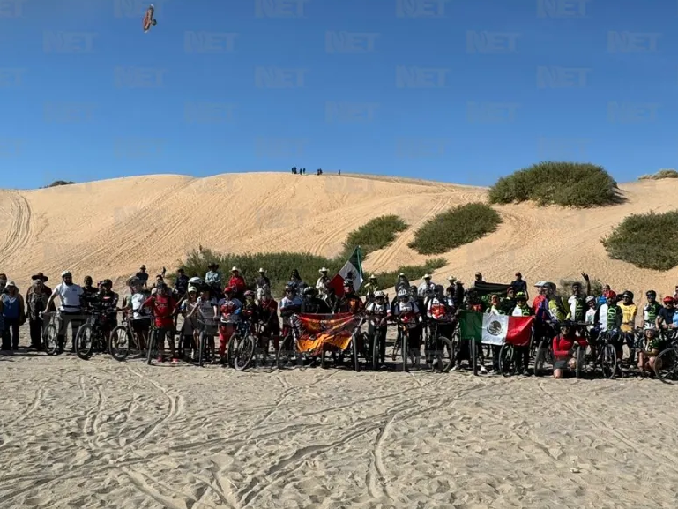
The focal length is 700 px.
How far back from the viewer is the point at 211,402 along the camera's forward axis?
9562 millimetres

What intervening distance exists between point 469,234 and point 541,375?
61.3ft

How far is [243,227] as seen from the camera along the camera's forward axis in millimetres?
42496

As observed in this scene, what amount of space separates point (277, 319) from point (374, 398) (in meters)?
3.57

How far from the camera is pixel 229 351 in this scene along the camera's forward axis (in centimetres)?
1271

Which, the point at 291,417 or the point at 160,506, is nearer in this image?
the point at 160,506

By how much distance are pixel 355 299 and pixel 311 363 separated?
1448 millimetres

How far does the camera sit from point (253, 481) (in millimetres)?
6257

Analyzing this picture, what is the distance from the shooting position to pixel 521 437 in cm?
787

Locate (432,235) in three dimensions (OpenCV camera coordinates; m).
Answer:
(4.18, -0.85, 30.90)

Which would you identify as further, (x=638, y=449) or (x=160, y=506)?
(x=638, y=449)

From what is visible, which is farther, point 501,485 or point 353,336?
point 353,336

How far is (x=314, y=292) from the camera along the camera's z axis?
1426 cm

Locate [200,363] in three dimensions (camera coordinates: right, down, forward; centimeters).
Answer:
(-249, 197, 1282)

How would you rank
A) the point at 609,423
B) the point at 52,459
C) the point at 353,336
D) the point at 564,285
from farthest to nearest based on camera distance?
the point at 564,285
the point at 353,336
the point at 609,423
the point at 52,459

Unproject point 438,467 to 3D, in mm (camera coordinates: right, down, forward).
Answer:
(973, 2085, 6689)

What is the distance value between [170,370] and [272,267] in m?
19.1

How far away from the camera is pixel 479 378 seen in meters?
11.8

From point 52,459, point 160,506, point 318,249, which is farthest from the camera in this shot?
point 318,249

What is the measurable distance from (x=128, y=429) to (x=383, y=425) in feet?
9.65

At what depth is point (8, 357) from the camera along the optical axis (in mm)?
13300

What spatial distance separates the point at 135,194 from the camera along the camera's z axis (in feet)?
166

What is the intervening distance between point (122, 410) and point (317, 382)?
10.9ft
